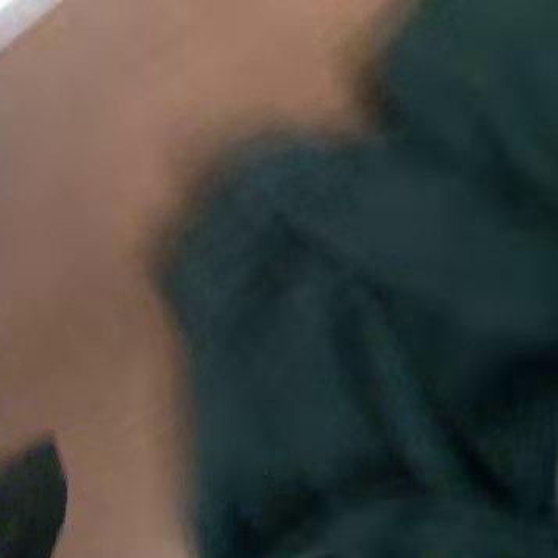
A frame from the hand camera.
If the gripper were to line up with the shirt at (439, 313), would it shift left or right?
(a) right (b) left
(a) right
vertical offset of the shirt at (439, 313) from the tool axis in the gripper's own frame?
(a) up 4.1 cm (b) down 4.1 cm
(b) down 4.1 cm
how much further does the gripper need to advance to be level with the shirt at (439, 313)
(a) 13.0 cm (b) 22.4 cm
(a) 13.0 cm
